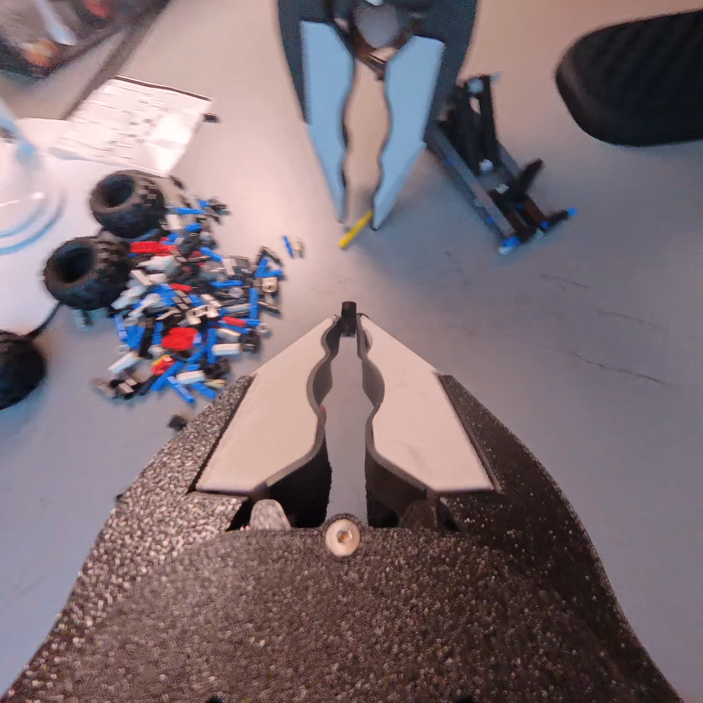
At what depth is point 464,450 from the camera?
2.87 inches

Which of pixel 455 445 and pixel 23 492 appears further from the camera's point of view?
pixel 23 492

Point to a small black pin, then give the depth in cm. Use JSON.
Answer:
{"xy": [346, 316], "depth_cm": 14.2}

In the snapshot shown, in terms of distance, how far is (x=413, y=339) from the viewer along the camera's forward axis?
0.20 meters

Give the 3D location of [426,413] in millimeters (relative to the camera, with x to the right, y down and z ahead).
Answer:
(21, 17, 83)

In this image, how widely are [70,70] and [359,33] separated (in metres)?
0.39

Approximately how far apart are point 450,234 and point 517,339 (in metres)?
0.09

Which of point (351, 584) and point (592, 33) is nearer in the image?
point (351, 584)

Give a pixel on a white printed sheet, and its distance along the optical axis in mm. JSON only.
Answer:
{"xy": [129, 118], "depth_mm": 287}

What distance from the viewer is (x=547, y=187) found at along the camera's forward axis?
22.7 cm

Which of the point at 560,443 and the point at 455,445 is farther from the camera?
the point at 560,443

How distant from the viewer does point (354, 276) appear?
21.6 cm

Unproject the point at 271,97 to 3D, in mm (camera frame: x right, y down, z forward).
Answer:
(-78, -248, 288)

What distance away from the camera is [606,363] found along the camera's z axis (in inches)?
7.11

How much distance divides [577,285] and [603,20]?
30.1 centimetres

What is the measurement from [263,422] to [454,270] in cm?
18.0

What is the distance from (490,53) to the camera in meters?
0.28

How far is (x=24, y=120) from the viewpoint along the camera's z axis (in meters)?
0.30

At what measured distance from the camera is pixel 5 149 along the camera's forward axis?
28.2cm

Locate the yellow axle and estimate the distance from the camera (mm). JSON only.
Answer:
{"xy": [356, 230], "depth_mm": 225}
